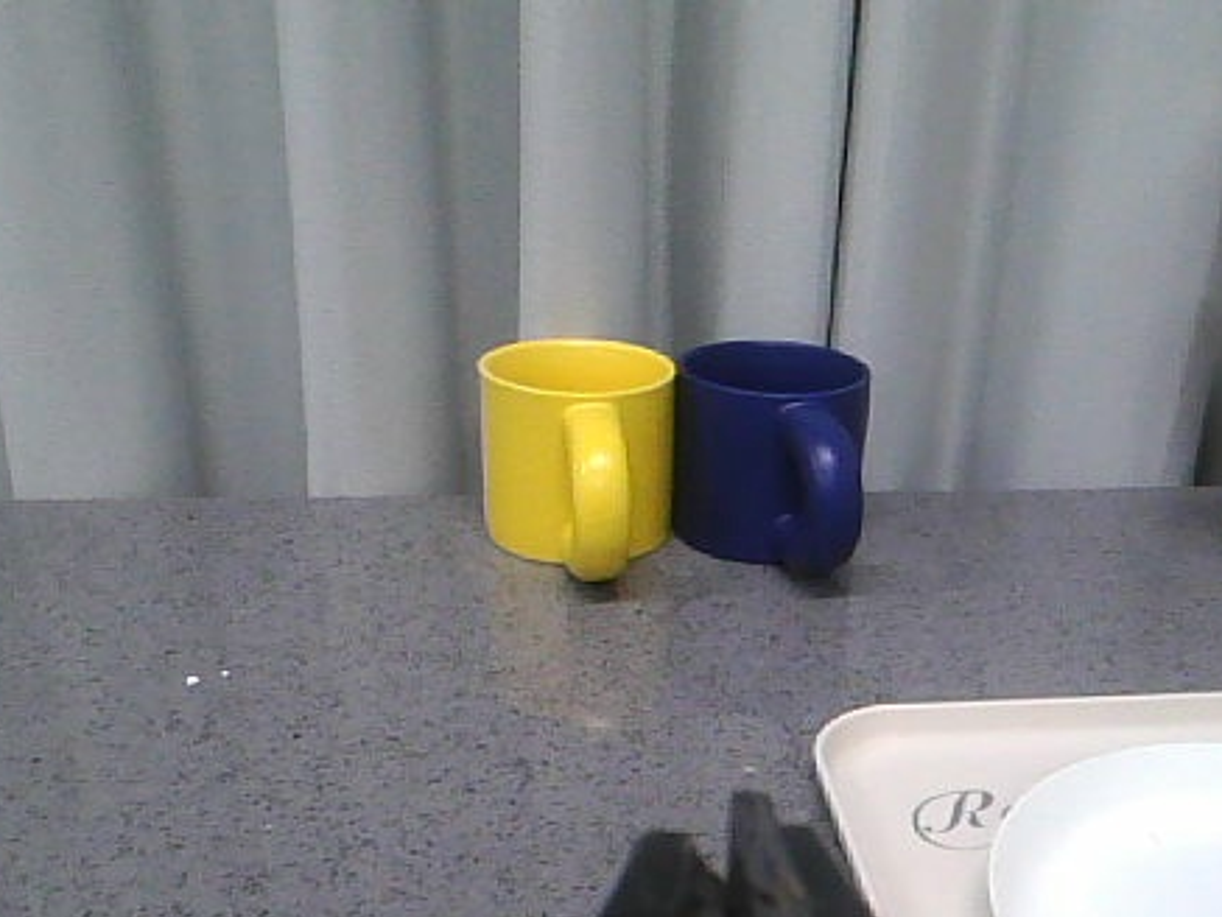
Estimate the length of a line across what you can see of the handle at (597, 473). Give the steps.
Physical span ~ 7.5 cm
Edge pixels: (597, 403), (597, 580)
Apparent span = 580 - 403 = 177 px
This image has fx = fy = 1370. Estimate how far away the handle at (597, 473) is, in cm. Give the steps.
Distance from the camera = focal length * physical span / apparent span = 1370 * 7.5 / 177 = 58.1 cm
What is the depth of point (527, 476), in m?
0.607
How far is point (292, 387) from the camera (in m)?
0.674
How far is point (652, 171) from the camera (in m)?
0.643
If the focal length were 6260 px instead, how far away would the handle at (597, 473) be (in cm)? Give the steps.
Distance from the camera = focal length * physical span / apparent span = 6260 * 7.5 / 177 = 265.3 cm
